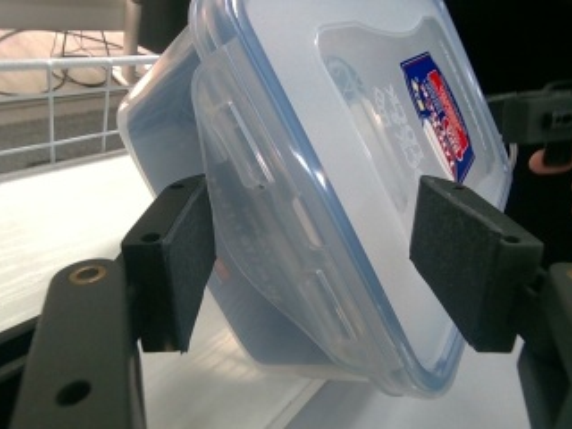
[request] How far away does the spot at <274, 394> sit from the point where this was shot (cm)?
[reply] 33.4cm
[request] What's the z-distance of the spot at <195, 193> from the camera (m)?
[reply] 0.102m
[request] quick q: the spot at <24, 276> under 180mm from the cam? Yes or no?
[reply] no
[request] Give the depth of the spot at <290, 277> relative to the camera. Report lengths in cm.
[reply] 13.0cm
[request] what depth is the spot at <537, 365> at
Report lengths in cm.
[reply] 7.4cm
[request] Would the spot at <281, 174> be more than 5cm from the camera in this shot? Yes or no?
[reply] yes
